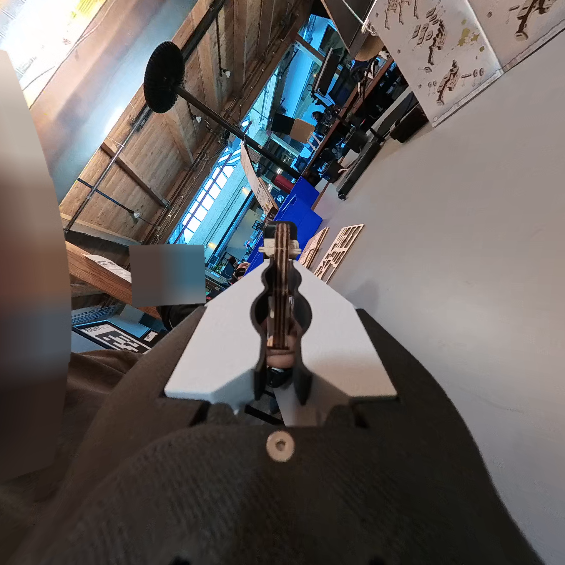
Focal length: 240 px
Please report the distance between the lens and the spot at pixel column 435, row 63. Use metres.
about 0.287 metres

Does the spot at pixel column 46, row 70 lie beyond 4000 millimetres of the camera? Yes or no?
no

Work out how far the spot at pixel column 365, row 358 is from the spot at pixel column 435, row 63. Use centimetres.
about 39.3 centimetres

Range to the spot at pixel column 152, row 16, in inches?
about 84.5 inches

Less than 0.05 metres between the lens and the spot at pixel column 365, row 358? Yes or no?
no

